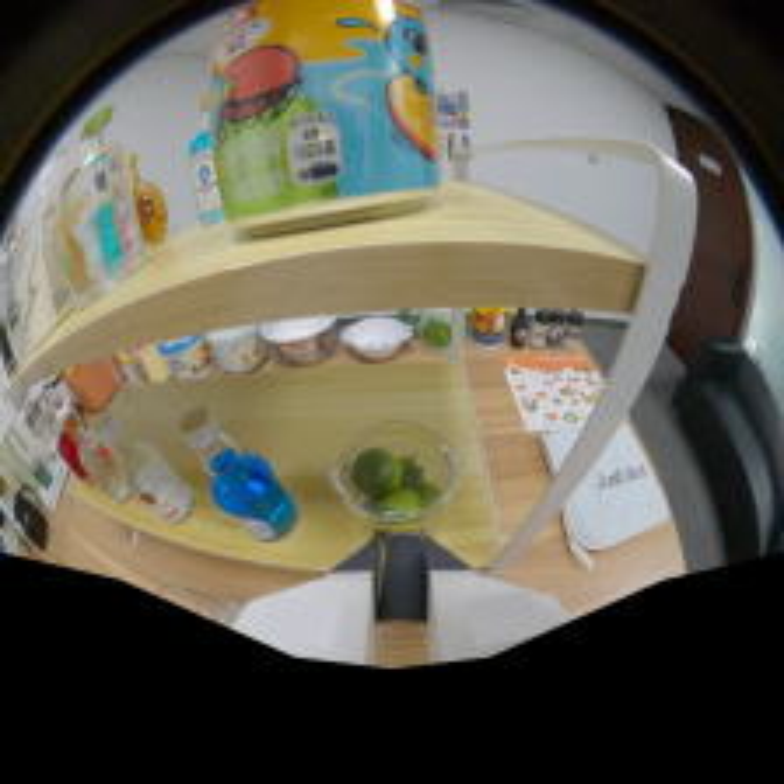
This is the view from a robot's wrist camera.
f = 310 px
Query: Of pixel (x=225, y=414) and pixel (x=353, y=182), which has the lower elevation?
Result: Of pixel (x=225, y=414) and pixel (x=353, y=182), pixel (x=225, y=414) is lower.
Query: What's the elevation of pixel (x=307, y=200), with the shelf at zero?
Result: Relative to the shelf, the height of pixel (x=307, y=200) is 17.7 cm.
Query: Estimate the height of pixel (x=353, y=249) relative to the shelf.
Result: Pixel (x=353, y=249) is 17.0 cm above the shelf.
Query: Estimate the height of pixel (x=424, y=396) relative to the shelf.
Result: Relative to the shelf, the height of pixel (x=424, y=396) is 0.0 cm.
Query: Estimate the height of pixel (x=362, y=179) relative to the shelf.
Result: Pixel (x=362, y=179) is 18.0 cm above the shelf.
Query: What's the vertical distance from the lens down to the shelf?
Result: The lens's height over the shelf is 18.2 cm.
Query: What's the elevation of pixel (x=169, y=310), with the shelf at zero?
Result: Relative to the shelf, the height of pixel (x=169, y=310) is 16.6 cm.
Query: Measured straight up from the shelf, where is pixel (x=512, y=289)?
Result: Pixel (x=512, y=289) is 16.2 cm above the shelf.
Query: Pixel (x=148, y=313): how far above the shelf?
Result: Pixel (x=148, y=313) is 16.7 cm above the shelf.
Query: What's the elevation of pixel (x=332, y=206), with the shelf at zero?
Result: Pixel (x=332, y=206) is 17.5 cm above the shelf.
